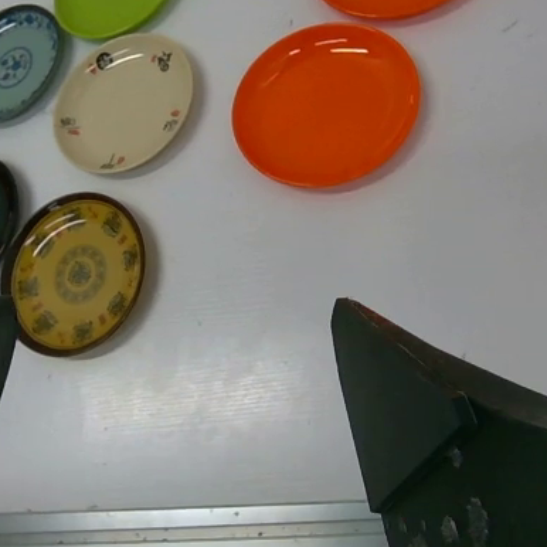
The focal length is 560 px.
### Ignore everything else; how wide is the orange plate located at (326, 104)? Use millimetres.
150

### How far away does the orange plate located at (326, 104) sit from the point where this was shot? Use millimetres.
464

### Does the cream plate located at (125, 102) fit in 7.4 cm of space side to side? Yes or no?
no

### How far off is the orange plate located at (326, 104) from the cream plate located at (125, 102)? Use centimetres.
19.8

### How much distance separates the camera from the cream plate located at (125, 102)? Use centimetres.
54.9

